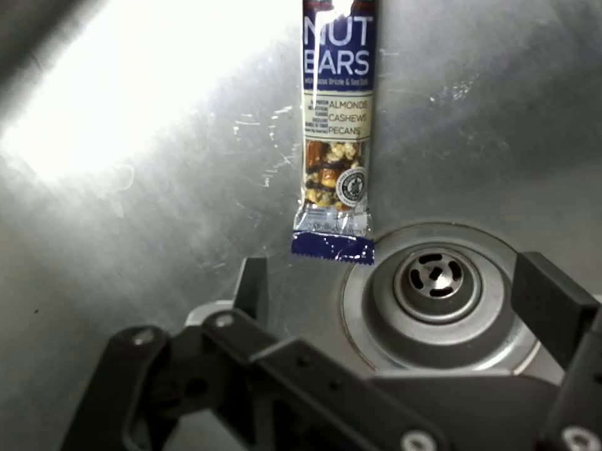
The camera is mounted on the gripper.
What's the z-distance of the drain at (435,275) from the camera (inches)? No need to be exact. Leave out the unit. 11
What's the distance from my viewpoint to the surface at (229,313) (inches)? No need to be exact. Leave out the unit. 5
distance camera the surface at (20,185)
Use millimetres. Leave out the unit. 279
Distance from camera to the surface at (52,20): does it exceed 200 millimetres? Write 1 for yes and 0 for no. 1
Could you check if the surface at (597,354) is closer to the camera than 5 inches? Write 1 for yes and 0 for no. 1
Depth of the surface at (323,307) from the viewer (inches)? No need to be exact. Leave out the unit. 11
